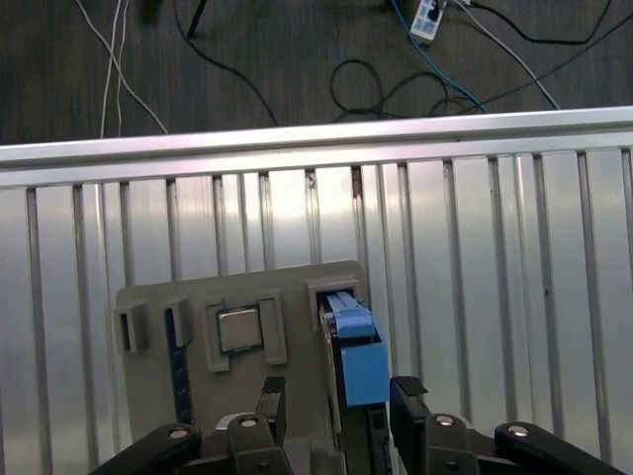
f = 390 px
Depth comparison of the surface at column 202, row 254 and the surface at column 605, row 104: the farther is the surface at column 605, row 104.
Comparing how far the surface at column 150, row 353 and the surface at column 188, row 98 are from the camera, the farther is the surface at column 188, row 98.
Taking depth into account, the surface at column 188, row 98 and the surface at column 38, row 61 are 474 mm apart.
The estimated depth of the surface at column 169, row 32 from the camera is 1187 mm.
